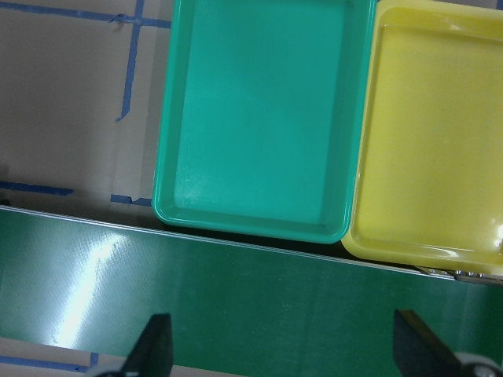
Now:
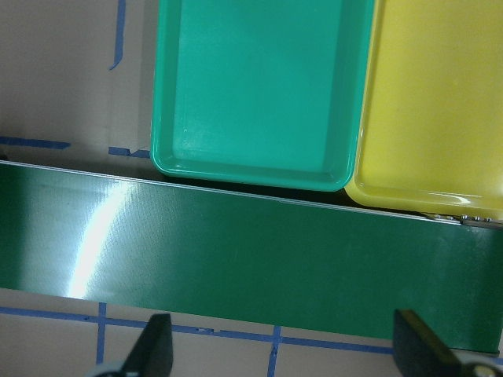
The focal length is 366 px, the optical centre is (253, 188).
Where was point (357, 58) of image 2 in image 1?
[353, 117]
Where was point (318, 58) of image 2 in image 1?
[316, 116]
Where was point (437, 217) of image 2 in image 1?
[431, 271]
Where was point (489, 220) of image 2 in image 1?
[482, 275]
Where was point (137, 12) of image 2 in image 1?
[145, 69]
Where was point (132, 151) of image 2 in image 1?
[134, 199]
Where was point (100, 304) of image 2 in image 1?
[92, 354]
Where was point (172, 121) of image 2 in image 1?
[174, 171]
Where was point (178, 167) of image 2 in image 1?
[178, 216]
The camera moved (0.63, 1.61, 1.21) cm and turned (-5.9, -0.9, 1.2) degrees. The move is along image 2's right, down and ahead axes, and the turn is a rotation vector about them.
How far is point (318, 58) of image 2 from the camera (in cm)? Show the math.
Match in image 1: (316, 116)
Lens distortion: small
Without the rotation = (316, 116) rotated by (5.9, 0.9, -1.2) degrees = (322, 74)
Disparity in y = 74 − 58 = 16 px
Pixels from centre = 74 − 188 = -114 px
Depth = (focal length × move down − pixels from centre × move ahead) ÷ disparity = (366 × 1.61 − (-114) × 1.21) ÷ 16 = (589.26 − (-137.94)) ÷ 16 = 727.2 ÷ 16 = 45.5 cm
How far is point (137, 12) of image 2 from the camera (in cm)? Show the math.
Match in image 1: (145, 69)
Lens distortion: small
Without the rotation = (145, 69) rotated by (5.9, 0.9, -1.2) degrees = (144, 29)
Disparity in y = 29 − 12 = 17 px
Pixels from centre = 29 − 188 = -159 px
Depth = (focal length × move down − pixels from centre × move ahead) ÷ disparity = (366 × 1.61 − (-159) × 1.21) ÷ 17 = (589.26 − (-192.39)) ÷ 17 = 781.65 ÷ 17 = 46.0 cm
